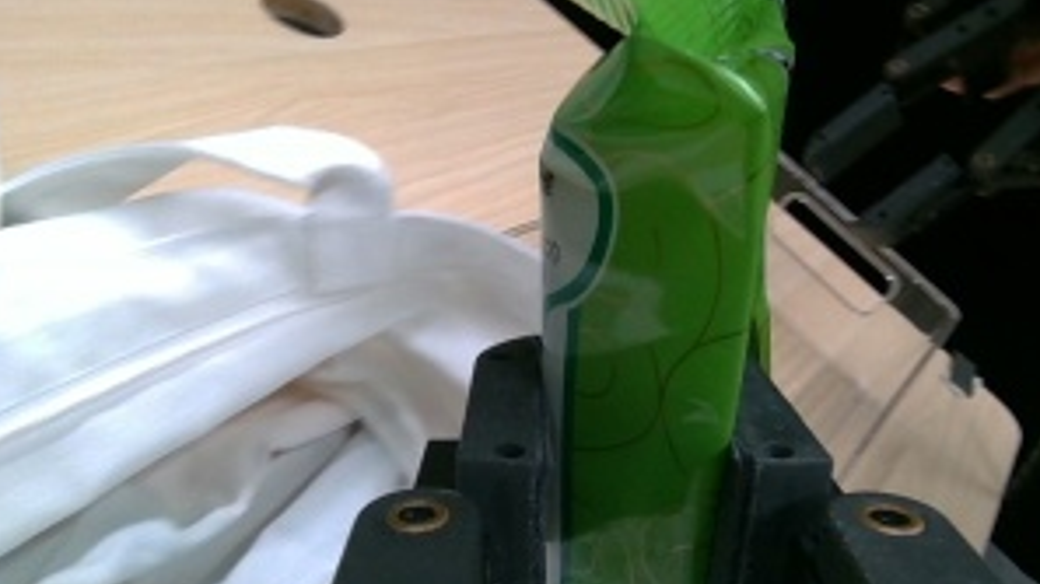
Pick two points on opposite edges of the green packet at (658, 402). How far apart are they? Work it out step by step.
Actual size ≈ 2.1 cm
Edge pixels: (546, 394), (734, 409)
Size in pixels = √((734 − 546)² + (409 − 394)²) = 189 px
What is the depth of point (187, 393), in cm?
21.4
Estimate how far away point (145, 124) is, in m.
0.349
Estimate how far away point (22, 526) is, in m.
0.187
